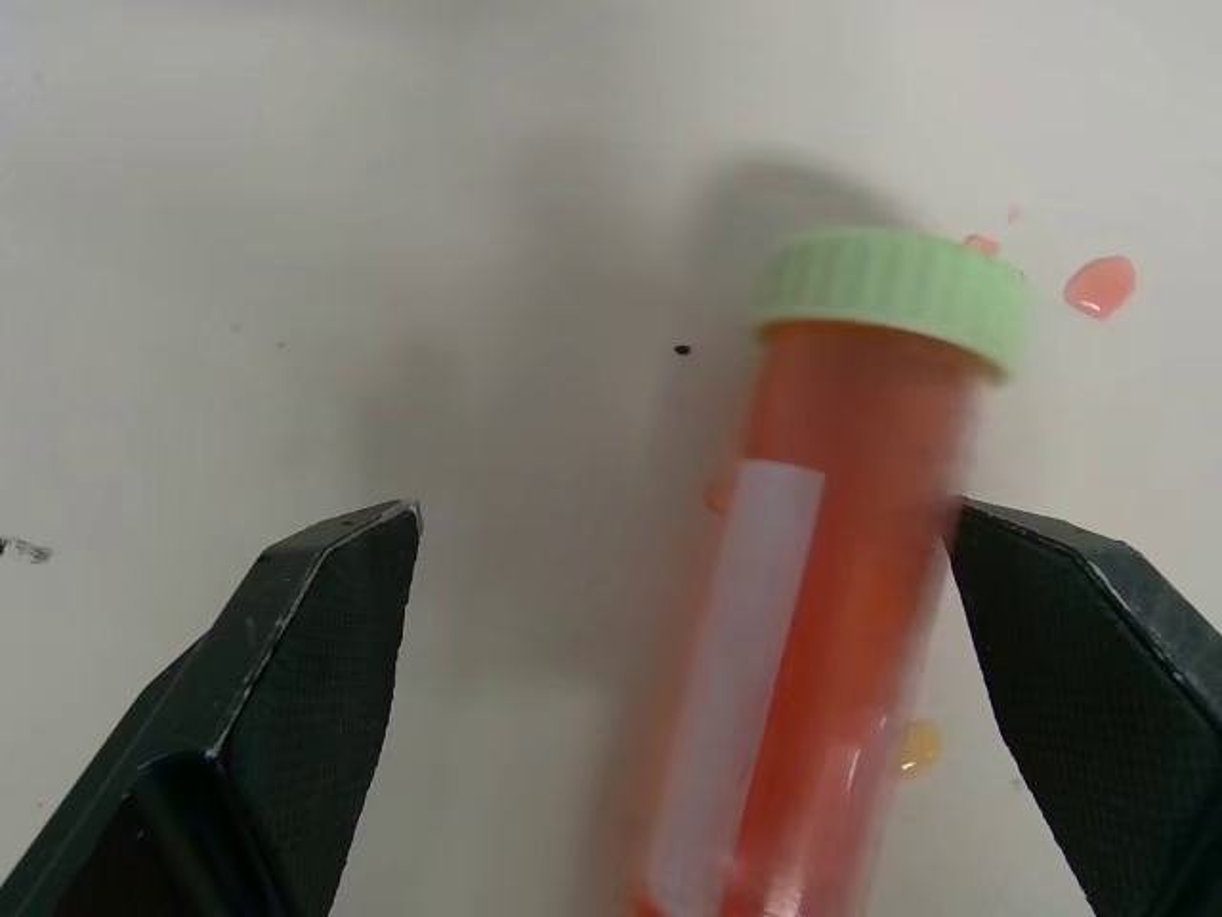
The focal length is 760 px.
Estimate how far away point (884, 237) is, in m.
0.09
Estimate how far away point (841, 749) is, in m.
0.09
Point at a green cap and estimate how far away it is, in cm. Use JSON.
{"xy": [892, 277], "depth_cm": 9.2}
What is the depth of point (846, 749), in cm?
9.3
